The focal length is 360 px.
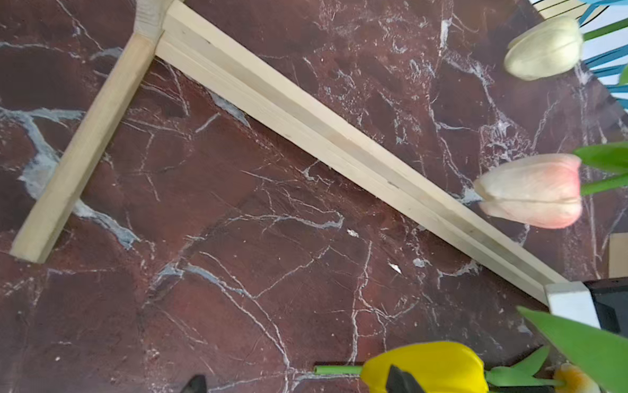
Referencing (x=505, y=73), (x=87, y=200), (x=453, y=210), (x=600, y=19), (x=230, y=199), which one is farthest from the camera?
(x=600, y=19)

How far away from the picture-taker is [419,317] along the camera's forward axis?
311 millimetres

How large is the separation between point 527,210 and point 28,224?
29.8cm

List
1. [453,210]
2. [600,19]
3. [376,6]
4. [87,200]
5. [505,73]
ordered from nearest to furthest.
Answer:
[87,200] → [453,210] → [376,6] → [505,73] → [600,19]

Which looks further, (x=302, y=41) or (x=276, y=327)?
(x=302, y=41)

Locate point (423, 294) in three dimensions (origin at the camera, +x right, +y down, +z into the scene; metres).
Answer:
(0.094, 0.079, 0.317)

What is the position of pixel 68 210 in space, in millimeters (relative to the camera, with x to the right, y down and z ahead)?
(-129, 7, 182)

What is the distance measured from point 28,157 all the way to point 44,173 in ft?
0.035

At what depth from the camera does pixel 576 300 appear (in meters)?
0.206

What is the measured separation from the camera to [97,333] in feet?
0.622

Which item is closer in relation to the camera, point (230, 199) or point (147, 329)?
point (147, 329)

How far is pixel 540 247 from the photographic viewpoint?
0.420m

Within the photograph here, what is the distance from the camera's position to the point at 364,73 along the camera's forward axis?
0.318m

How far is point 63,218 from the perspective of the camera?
18.0 centimetres

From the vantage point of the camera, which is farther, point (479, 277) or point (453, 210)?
point (479, 277)

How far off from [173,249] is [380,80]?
0.737 ft

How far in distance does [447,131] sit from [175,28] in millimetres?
275

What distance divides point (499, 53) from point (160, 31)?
0.401 m

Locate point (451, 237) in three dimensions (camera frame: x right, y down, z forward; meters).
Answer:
(0.120, 0.033, 0.319)

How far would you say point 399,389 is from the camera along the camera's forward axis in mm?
89

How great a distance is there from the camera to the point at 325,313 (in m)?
0.264

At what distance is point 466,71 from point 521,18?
16.0 cm

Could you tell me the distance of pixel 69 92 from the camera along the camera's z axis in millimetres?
196
